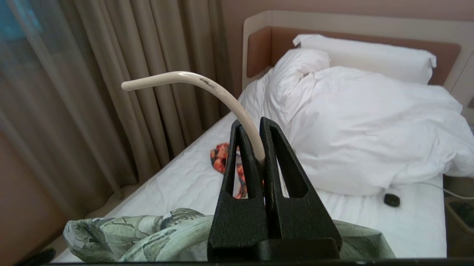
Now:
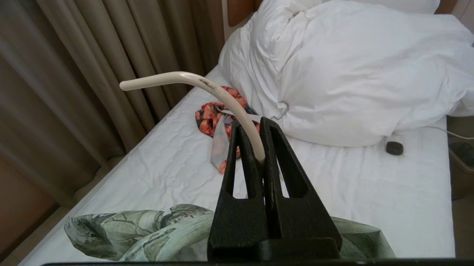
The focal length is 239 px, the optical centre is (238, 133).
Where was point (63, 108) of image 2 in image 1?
[92, 136]
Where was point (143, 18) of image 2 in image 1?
[173, 64]
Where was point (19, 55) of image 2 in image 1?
[67, 88]
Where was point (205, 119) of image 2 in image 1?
[219, 158]
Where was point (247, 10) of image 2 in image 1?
[264, 64]
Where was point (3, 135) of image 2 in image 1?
[38, 155]
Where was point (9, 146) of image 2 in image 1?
[40, 165]
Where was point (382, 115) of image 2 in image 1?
[379, 168]
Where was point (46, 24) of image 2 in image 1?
[93, 64]
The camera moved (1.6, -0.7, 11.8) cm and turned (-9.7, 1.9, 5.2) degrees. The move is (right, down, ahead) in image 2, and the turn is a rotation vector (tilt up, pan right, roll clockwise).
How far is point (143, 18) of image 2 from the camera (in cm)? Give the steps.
Same point in image 1: (173, 64)
Lens distortion: small
Without the rotation = (173, 64) rotated by (9.7, -1.9, -5.2) degrees = (151, 24)
Parallax in x = 151 - 143 = 8 px, too small to triangulate
Depth by eye ≈ 161.1 cm
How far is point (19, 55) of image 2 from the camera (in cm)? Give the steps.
Same point in image 1: (67, 88)
Lens distortion: small
Without the rotation = (67, 88) rotated by (9.7, -1.9, -5.2) degrees = (41, 60)
Parallax in x = 41 - 19 = 22 px
Pixels from centre = 41 - 238 = -197 px
Depth = (focal length × move right - pixels from centre × move ahead) / parallax = (239 × 1.6 - (-197) × 11.8) / 22 = (382.4 - (-2324.6)) / 22 = 2707 / 22 = 123.0 cm
